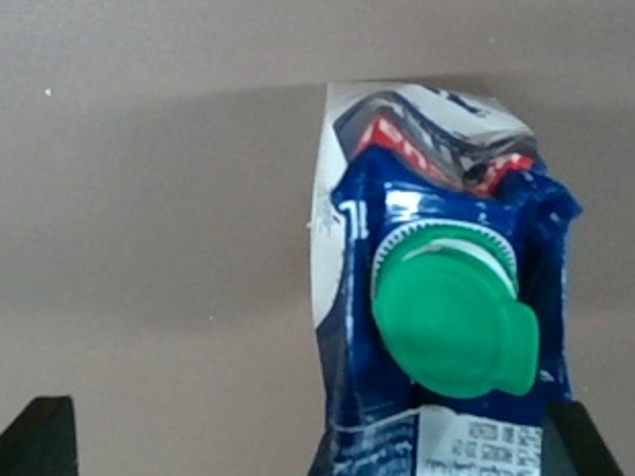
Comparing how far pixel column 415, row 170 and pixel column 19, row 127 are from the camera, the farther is pixel column 19, row 127.
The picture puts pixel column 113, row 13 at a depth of 341 mm.
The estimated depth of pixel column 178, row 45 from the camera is 344 mm.
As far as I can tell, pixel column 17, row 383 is 402 mm from the camera.
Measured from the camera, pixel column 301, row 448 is 406 mm away.
